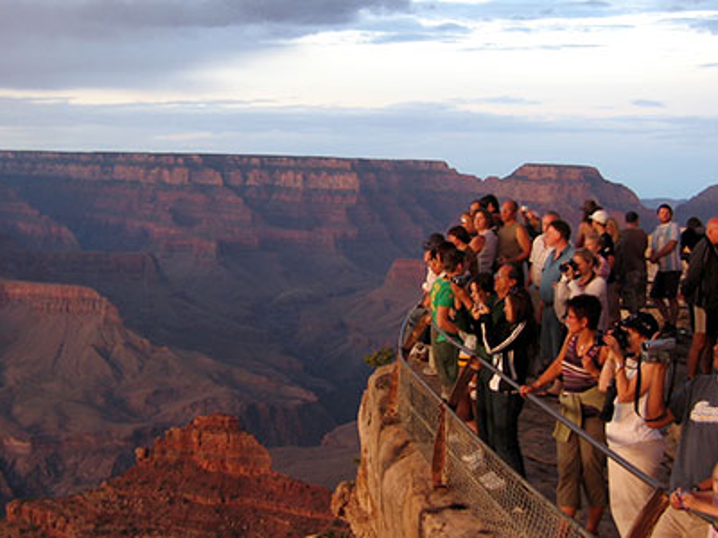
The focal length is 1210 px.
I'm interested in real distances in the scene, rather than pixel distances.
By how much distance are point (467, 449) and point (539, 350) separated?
6.88ft

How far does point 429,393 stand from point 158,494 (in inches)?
1196

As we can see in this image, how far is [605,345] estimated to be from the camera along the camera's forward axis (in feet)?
26.9

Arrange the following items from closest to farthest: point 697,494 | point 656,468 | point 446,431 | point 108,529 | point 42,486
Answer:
1. point 697,494
2. point 656,468
3. point 446,431
4. point 108,529
5. point 42,486

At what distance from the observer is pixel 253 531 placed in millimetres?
37073

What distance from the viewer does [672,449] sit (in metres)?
10.2

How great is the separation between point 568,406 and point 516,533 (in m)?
1.04

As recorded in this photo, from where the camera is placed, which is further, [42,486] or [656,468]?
[42,486]

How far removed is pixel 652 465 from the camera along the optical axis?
7.81m

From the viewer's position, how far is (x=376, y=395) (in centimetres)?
1399

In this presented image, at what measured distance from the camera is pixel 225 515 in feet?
126

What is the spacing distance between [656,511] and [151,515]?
3204cm

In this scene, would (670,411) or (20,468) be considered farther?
(20,468)

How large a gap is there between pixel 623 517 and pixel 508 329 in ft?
7.86

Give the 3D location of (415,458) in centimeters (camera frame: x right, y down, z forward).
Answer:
(51, 171, 1089)

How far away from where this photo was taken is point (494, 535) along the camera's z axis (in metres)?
8.53

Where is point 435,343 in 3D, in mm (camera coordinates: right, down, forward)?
(732, 716, 11616)

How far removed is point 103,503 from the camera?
37426mm

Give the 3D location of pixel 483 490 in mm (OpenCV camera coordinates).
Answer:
(903, 1606, 8767)

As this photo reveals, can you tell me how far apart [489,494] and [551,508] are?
143cm

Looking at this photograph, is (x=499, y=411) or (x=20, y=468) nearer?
(x=499, y=411)

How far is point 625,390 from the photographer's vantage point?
768 centimetres

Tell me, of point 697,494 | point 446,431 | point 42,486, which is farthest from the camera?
point 42,486
